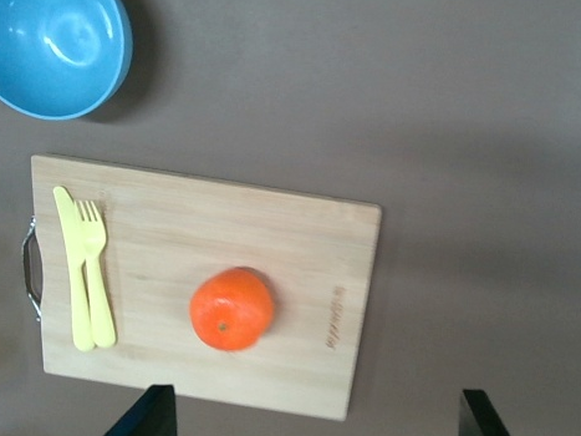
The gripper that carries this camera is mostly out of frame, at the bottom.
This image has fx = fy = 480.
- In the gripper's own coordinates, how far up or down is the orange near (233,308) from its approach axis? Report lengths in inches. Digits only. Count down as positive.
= 1.0
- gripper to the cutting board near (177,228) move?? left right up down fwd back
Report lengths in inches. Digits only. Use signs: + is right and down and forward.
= (-6.1, -1.6, 11.8)
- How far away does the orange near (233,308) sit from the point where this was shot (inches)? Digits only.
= 16.7
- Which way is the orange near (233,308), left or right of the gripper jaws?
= left
